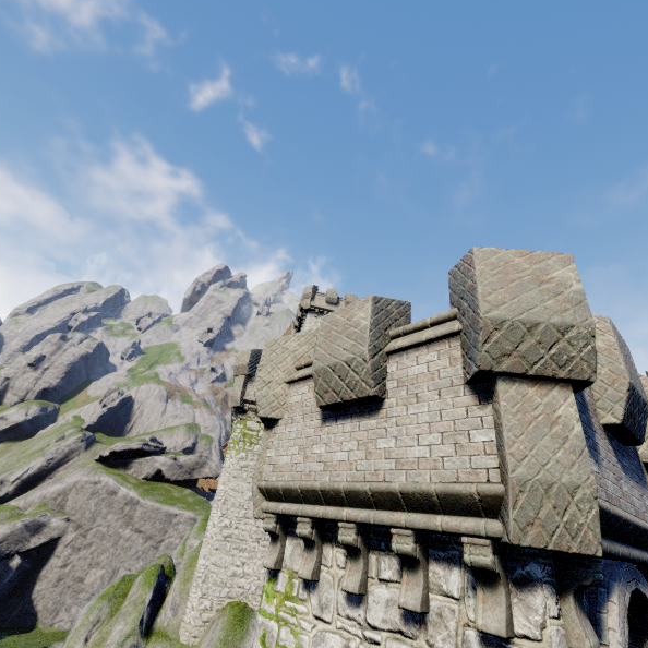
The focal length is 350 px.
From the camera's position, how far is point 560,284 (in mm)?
4440

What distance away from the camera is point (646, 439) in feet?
22.6

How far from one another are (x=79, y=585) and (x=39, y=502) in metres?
13.5

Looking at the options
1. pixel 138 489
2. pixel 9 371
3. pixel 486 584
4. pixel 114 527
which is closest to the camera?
pixel 486 584

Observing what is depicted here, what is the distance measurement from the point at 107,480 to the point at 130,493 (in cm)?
454

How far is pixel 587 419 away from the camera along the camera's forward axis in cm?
475

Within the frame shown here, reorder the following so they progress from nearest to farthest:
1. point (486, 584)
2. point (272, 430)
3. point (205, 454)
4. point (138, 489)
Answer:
point (486, 584) → point (272, 430) → point (138, 489) → point (205, 454)

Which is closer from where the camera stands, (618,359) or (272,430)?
(618,359)

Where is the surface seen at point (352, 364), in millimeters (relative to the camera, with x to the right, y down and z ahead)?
(491, 680, 5764)

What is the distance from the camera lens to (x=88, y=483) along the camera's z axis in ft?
173

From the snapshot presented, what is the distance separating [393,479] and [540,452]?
1.92 m

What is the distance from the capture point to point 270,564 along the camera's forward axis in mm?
6281

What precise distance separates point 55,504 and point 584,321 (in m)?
68.8

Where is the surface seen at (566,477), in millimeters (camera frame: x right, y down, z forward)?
(2545, 1605, 3609)

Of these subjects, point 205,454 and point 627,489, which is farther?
point 205,454

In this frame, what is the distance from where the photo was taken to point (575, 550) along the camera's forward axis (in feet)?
11.3

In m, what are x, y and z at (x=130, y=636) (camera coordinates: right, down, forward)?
(-8.86, 14.39, 16.57)

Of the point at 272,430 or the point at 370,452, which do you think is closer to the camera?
the point at 370,452

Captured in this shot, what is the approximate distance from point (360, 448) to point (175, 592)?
21086 millimetres

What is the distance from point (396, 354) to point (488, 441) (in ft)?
6.70

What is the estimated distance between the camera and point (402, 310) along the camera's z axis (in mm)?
6688

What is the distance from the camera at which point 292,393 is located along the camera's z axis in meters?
7.54

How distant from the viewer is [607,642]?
3.78 m
